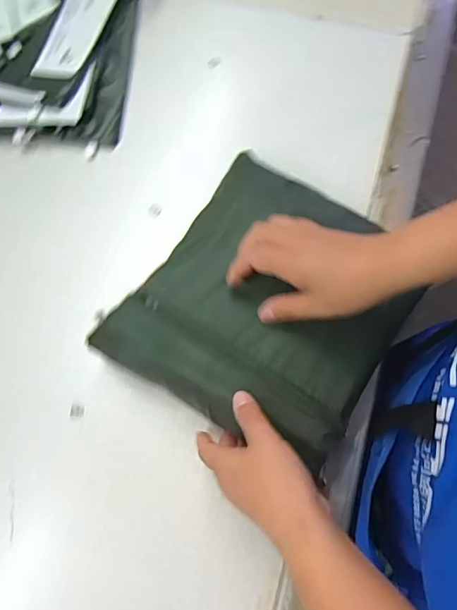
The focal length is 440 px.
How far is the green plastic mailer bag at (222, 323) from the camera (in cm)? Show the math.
Edges: (119, 303), (341, 437)
Real size ~ 24.8 cm
Size in the image = sqrt((341 - 119)**2 + (437 - 303)**2) = 259 px
Distance = focal length * real size / size in the image = 440 * 24.8 / 259 = 42.1 cm
